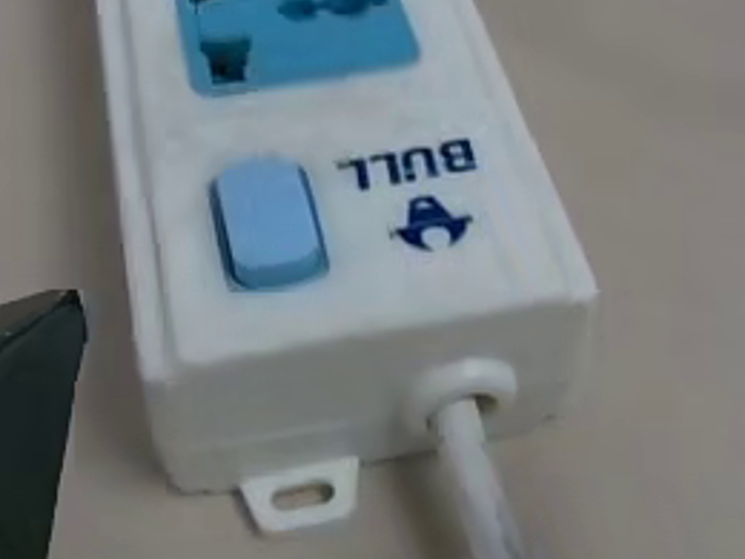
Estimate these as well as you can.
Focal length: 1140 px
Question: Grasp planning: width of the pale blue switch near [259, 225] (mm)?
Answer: around 13 millimetres

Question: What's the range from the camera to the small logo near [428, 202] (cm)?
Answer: around 14.4 centimetres

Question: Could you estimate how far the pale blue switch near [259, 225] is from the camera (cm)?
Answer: around 13.9 centimetres

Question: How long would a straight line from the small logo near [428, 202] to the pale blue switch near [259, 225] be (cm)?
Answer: around 2.2 centimetres

